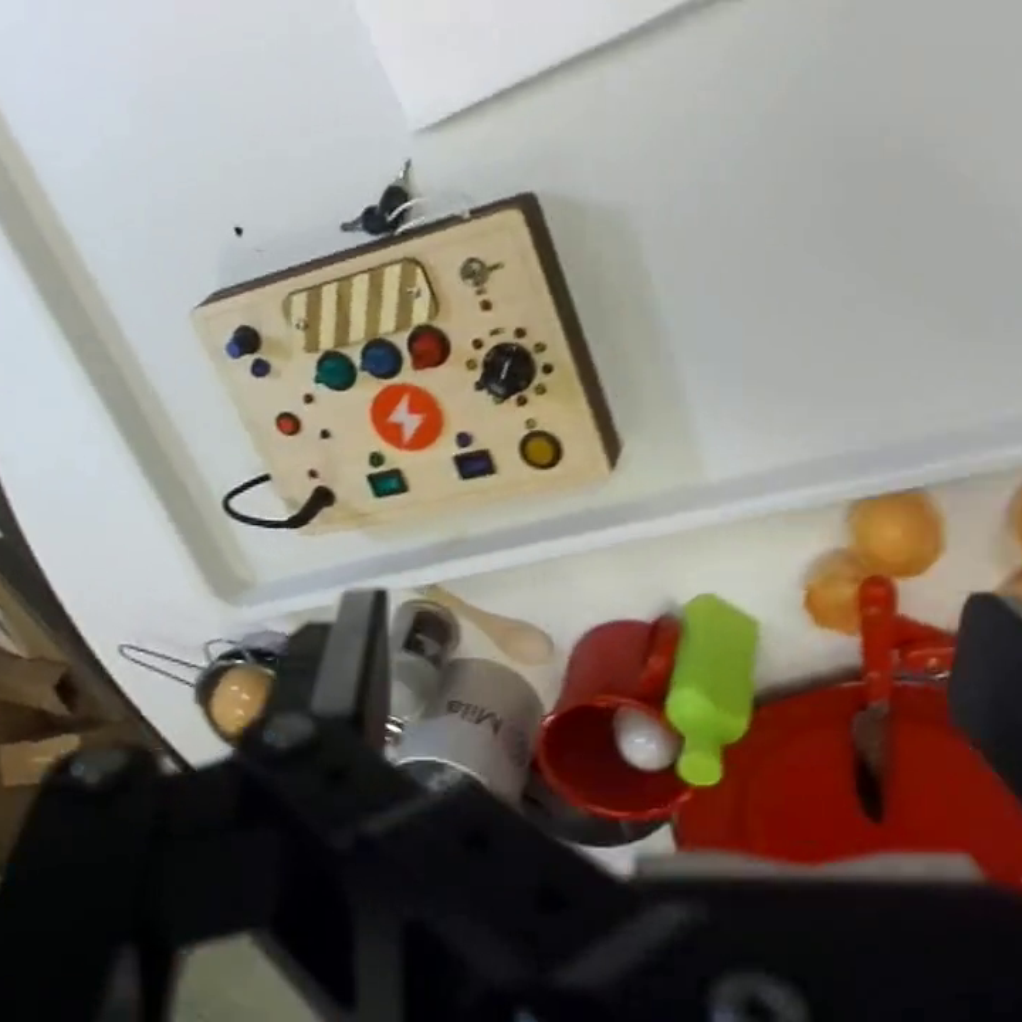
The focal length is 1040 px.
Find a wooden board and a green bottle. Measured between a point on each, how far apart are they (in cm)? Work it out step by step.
Wooden board: pixel (406, 413), depth ≈ 55.3 cm
Green bottle: pixel (713, 673), depth ≈ 54.2 cm
Gap across the image ≈ 21.0 cm
Depth gap = 55.3 - 54.2 = 1.1 cm
Straight-line distance = √(gap across the image² + depth gap²) = √(21.0² + 1.1²) = 21.0 cm
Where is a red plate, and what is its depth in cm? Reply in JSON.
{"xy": [782, 809], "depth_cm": 55.8}
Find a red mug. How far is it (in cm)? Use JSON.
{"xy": [595, 673], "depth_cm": 58.4}
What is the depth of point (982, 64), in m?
0.430
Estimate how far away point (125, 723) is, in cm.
97.4
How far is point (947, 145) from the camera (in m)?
0.450
